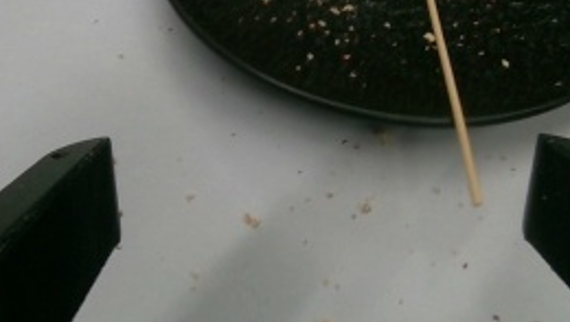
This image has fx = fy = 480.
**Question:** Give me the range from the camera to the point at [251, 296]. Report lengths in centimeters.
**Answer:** roughly 14.7 cm

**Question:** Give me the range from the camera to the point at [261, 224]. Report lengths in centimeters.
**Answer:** roughly 15.8 cm

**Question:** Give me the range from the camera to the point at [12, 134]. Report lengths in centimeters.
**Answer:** roughly 16.9 cm

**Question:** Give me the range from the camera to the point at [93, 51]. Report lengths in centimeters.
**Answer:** roughly 18.9 cm

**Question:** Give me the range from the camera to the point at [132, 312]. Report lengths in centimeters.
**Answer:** roughly 14.3 cm

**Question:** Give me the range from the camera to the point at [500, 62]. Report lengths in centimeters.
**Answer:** roughly 17.5 cm

